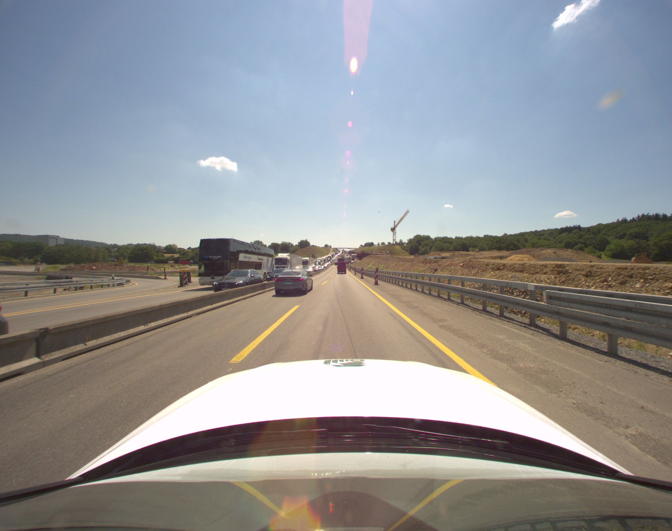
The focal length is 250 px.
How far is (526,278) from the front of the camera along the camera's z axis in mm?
16267

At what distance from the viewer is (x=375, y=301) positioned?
11.3 meters

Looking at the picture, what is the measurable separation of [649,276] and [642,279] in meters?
0.23

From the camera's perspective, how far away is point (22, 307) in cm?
450

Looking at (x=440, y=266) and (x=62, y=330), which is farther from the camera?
(x=440, y=266)

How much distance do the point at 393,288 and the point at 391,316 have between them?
34.5 ft

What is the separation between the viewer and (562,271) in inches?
562

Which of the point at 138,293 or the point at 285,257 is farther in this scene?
the point at 285,257

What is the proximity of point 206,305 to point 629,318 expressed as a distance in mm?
10652

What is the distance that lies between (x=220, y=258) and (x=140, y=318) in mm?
14285

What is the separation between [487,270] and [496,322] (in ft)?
55.6

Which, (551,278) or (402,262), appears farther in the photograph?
(402,262)

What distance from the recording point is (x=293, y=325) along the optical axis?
6.75 metres

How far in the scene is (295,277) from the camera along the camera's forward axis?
13011 millimetres

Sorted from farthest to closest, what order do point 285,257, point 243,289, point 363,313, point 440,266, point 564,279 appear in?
point 285,257 → point 440,266 → point 564,279 → point 243,289 → point 363,313

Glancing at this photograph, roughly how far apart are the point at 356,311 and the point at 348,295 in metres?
4.99

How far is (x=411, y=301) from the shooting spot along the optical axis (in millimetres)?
11384

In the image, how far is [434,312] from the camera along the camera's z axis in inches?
339

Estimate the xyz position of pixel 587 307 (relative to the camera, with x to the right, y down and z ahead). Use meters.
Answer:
(4.75, 0.82, 4.84)

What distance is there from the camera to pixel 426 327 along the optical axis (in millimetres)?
6392

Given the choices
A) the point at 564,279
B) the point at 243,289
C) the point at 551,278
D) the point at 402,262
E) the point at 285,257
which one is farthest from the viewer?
the point at 402,262

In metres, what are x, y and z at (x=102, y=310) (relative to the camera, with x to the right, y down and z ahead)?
(-9.04, 1.75, 9.53)

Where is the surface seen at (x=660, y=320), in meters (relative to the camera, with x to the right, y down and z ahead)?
(4.73, 0.83, 3.71)
